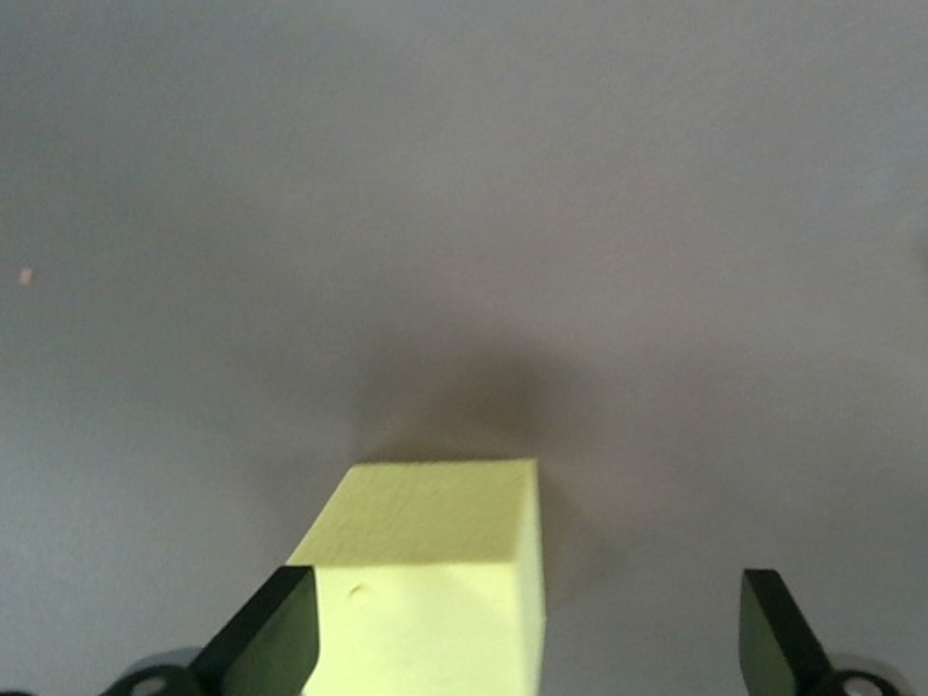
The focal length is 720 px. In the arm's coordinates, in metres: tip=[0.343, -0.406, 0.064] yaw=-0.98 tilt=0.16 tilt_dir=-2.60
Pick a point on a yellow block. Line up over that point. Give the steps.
Yellow block: pixel (422, 552)
Where the gripper would land: (537, 533)
Gap right in the picture: about -0.028 m
Gap up in the picture: about 0.005 m (as if seen from straight overhead; perspective puts the point's pixel below the landing spot)
Picture right, in the arm's axes = (cos(yaw), sin(yaw)) = (cos(-0.98), sin(-0.98)) = (0.557, -0.830)
Picture up, in the arm's axes = (-sin(yaw), cos(yaw)) = (0.830, 0.557)
Move = gap right * picture right + gap up * picture up = -0.028 * (0.557, -0.830) + 0.005 * (0.830, 0.557) = (-0.011, 0.026) m
Target = tip + move = (0.343, -0.406) + (-0.011, 0.026) = (0.332, -0.380) m
Distance to move = sqrt((-0.011)^2 + 0.026^2) = 0.028 m
Already lined up (within 0.02 m)? 0.028 >= 0.02, so no
